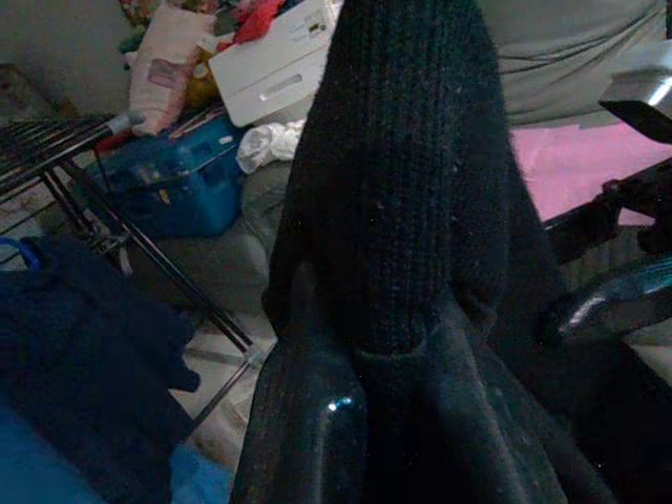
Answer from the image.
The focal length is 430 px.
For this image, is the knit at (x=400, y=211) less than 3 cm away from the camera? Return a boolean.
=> False
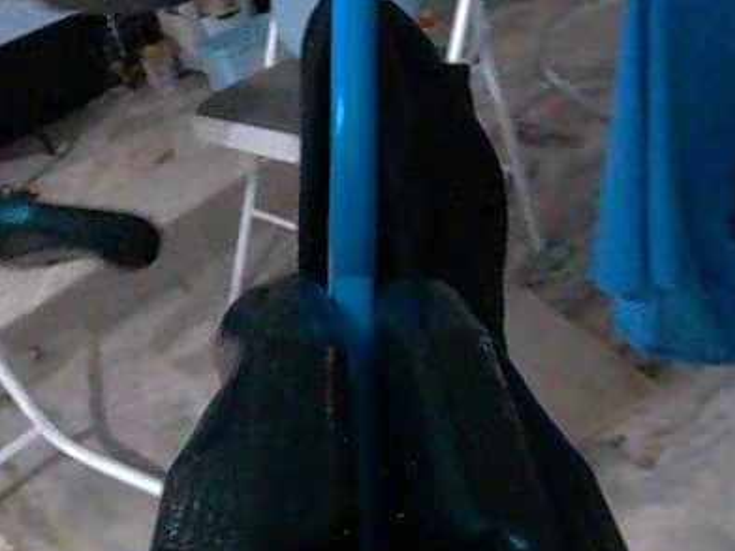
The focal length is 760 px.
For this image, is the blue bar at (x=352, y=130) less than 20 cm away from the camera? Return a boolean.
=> True
